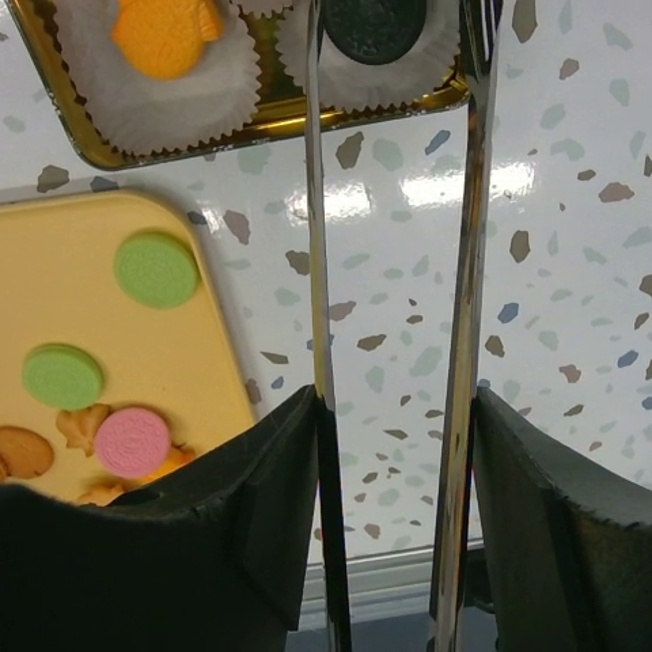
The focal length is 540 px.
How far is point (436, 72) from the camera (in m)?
0.24
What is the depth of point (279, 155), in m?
0.28
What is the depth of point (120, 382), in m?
0.34
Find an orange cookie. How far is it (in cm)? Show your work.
Pixel: (26, 451)
Opposite edges: (2, 426), (41, 473)
Apparent size = √((41 - 2)² + (473 - 426)²) = 61 px
True size ≈ 4.1 cm
Depth = focal length · true size / apparent size = 540 · 4.1 / 61 = 36.3 cm
